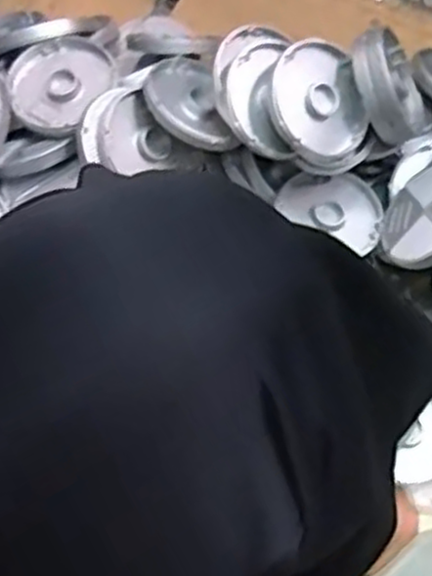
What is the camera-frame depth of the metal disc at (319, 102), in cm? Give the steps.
Edge pixels: (319, 39), (319, 167)
True size across the view ~ 15.8 cm
Size in pixels = 167 - 39 = 128 px
Focal length ~ 730 px
Depth = focal length * true size / size in pixels = 730 * 15.8 / 128 = 90.1 cm
